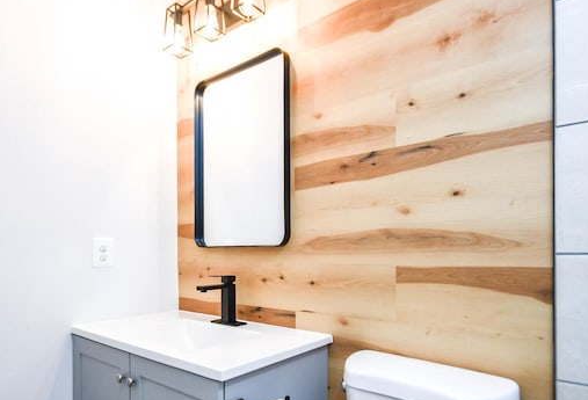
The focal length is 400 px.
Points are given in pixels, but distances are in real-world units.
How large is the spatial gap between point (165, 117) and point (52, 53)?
46cm

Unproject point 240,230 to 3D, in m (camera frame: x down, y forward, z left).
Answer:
(0.12, 1.53, 0.20)

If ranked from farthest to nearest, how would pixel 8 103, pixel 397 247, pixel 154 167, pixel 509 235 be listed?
pixel 154 167 > pixel 8 103 > pixel 397 247 > pixel 509 235

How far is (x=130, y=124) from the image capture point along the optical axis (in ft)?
5.58

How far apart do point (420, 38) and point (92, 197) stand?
1295 mm

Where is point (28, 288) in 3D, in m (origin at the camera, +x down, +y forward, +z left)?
(0.30, 1.39, 0.90)

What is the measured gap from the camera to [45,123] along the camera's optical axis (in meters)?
1.47

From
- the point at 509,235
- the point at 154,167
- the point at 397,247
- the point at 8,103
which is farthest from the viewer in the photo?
the point at 154,167

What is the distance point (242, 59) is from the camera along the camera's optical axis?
5.19 ft

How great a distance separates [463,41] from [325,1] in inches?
20.3

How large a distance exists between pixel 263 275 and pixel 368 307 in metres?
0.45

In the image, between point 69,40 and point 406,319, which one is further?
point 69,40

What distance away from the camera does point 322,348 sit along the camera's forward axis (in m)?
1.22

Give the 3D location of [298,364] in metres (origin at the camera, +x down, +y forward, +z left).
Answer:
(0.47, 1.13, -0.01)

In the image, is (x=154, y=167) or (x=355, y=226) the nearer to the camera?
(x=355, y=226)

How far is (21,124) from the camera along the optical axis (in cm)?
141

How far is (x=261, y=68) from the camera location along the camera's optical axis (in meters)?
1.49

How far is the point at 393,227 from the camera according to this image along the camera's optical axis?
1.12m

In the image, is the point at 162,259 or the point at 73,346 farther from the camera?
the point at 162,259

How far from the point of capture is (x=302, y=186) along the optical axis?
53.6 inches

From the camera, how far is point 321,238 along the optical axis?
50.9 inches

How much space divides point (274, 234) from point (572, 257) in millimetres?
890

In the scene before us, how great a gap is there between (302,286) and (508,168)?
73 cm
